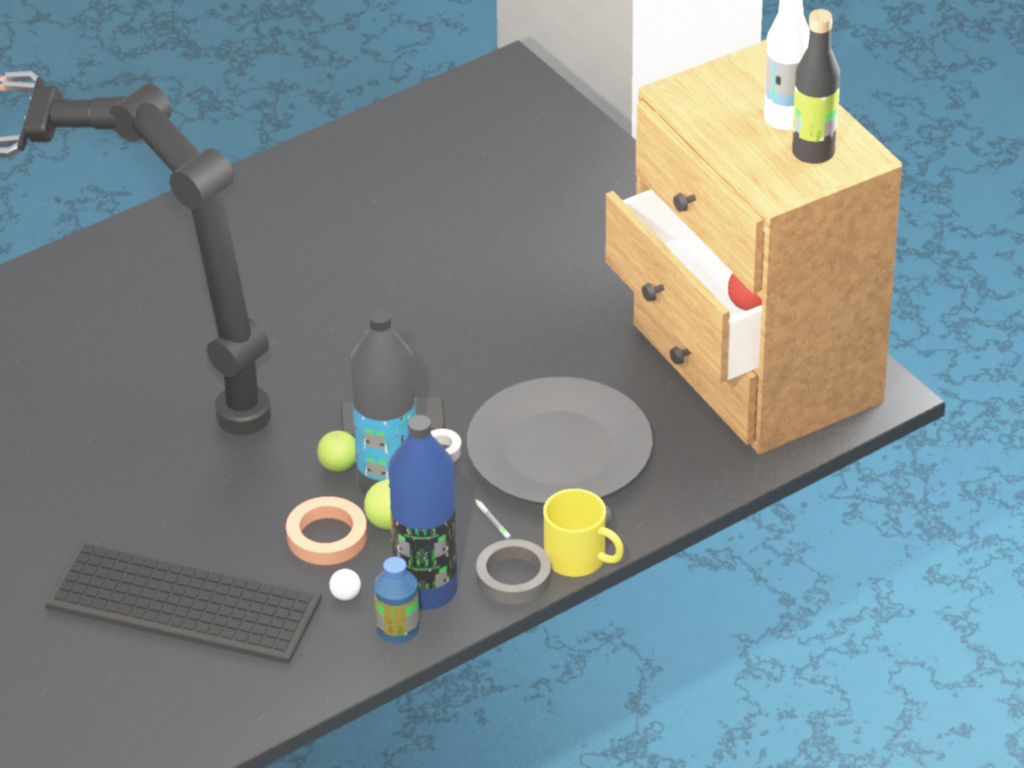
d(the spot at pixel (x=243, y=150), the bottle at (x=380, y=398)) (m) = 2.02
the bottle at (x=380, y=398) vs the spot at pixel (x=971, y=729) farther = spot at pixel (x=971, y=729)
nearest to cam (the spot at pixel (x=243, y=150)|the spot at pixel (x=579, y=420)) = spot at pixel (x=579, y=420)
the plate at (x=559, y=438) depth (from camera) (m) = 5.34
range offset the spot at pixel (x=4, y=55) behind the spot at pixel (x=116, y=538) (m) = 2.09
